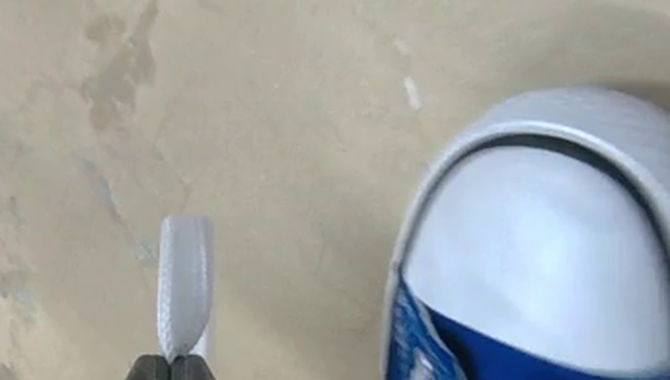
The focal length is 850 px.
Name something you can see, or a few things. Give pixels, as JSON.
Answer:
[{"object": "lace", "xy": [184, 287]}]

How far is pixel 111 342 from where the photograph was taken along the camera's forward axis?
0.406 metres

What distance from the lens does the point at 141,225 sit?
1.198 feet

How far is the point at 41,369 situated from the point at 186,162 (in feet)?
0.677

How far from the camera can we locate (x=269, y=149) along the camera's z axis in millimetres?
303

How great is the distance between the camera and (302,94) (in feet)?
0.944

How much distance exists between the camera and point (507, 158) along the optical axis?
20.0 centimetres

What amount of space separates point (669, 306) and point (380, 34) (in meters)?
0.116

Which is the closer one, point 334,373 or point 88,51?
point 334,373

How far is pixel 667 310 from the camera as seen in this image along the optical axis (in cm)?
18.8

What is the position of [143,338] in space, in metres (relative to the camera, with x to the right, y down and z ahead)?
(-0.090, 0.069, 0.385)

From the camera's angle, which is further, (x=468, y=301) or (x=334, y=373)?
(x=334, y=373)

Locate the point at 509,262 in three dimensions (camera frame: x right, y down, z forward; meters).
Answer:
(0.038, 0.017, 0.201)

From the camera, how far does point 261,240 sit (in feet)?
1.036

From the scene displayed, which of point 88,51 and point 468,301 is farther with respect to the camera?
point 88,51

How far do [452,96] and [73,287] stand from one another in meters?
0.246

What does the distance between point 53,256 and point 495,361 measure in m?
0.284

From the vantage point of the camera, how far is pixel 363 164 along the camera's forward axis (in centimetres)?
27.7
